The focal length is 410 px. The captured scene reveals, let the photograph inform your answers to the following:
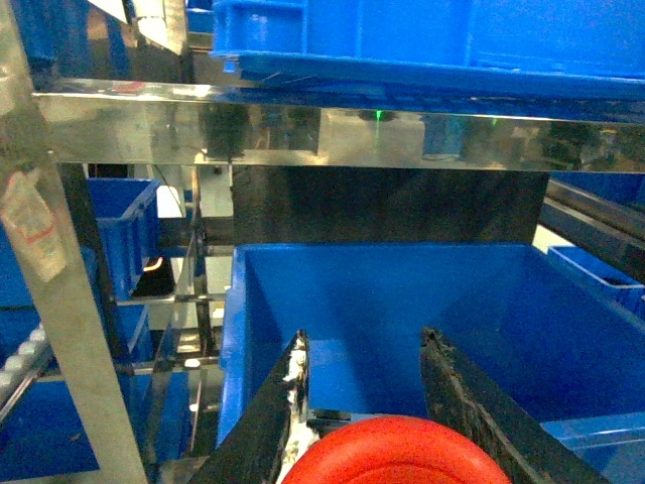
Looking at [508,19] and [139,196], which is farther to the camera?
[139,196]

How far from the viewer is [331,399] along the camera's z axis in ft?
1.772

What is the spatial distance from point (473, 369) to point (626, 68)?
0.890 feet

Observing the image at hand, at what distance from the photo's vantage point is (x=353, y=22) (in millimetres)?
200

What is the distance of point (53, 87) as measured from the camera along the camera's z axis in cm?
20.0

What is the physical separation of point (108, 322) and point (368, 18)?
0.253m

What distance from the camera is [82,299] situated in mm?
254

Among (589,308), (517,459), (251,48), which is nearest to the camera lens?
(517,459)

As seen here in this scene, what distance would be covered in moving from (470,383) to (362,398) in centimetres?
50.3

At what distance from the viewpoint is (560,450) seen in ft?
0.209

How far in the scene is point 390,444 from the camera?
6.5cm

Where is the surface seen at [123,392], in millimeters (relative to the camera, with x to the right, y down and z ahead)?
(-161, 109, 312)

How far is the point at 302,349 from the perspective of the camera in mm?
89

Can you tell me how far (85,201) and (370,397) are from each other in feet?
1.413

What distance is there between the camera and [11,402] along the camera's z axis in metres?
0.514

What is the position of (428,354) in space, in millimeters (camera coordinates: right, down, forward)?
(23, 25, 97)

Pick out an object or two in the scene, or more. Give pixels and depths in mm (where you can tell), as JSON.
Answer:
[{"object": "overhead rail", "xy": [303, 125]}, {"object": "red button", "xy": [395, 455], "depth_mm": 64}]

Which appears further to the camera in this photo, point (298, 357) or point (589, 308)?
point (589, 308)
